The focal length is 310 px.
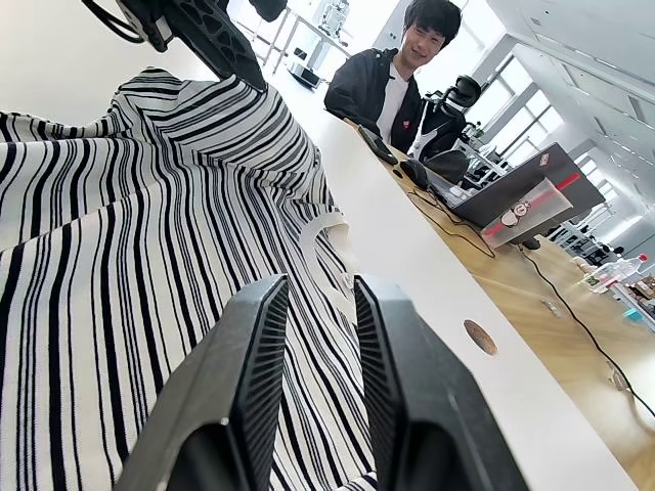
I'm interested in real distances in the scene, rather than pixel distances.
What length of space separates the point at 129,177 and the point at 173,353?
0.135m

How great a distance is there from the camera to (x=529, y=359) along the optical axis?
15.10 inches

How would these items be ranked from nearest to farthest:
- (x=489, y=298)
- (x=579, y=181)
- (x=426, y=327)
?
1. (x=426, y=327)
2. (x=489, y=298)
3. (x=579, y=181)

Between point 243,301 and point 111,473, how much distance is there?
93 millimetres

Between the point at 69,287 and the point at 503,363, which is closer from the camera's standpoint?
the point at 69,287

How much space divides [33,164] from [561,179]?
0.854 meters

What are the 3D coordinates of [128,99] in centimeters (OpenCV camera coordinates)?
(-15.1, -12.6, 23.8)

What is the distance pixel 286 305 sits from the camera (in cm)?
9.8

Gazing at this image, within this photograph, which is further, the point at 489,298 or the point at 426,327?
the point at 489,298

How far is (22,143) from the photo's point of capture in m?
0.177

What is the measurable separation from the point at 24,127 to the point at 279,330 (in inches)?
9.32

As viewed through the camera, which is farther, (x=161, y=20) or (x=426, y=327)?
(x=161, y=20)

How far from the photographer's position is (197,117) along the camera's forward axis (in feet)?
0.810

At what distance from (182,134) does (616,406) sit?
0.642 metres

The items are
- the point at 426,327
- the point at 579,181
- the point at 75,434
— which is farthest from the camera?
the point at 579,181

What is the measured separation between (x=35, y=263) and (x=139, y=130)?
0.466 feet

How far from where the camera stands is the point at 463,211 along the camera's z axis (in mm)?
763

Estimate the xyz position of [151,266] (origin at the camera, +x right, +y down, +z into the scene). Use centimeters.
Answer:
(-10.0, 0.1, 18.0)

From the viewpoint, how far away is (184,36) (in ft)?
0.683

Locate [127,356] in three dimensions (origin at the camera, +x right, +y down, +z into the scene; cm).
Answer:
(-9.0, 4.2, 14.2)

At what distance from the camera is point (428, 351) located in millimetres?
63

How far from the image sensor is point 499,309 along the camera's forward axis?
464mm

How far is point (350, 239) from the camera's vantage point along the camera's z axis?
34.8 cm
